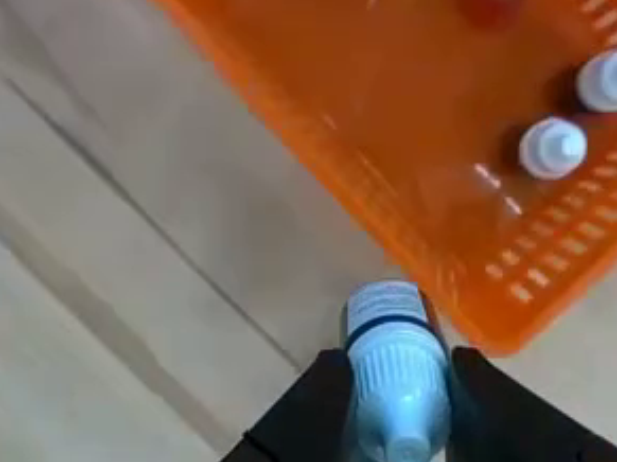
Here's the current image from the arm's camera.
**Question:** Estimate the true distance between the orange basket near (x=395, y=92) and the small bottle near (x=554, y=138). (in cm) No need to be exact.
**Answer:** 6 cm

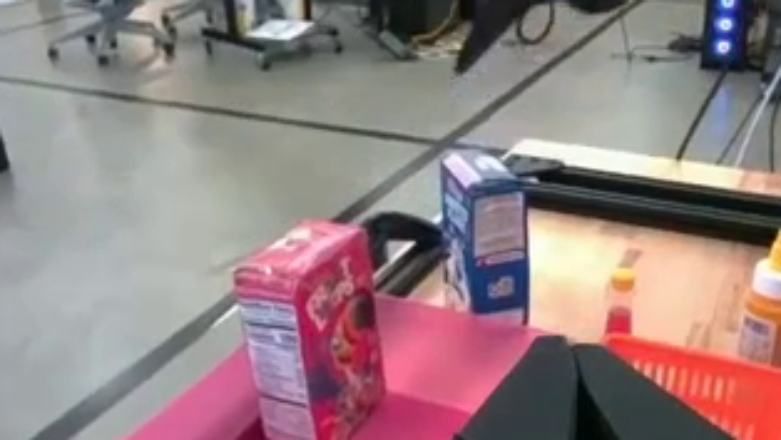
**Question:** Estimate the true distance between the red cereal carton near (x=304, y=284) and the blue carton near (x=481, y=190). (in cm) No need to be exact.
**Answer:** 15 cm

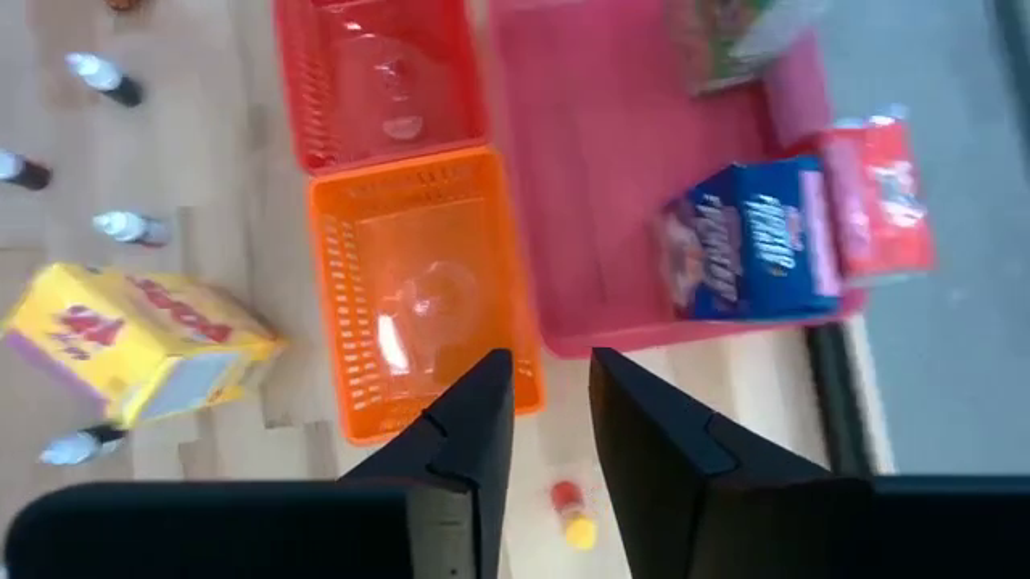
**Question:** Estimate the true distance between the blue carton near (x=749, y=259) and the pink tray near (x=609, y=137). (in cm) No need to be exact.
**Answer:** 16 cm

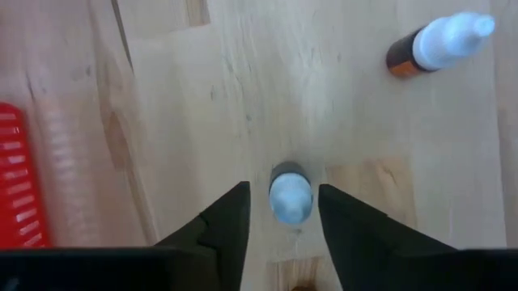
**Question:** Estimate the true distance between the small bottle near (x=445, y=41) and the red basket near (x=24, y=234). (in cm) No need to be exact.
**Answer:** 20 cm

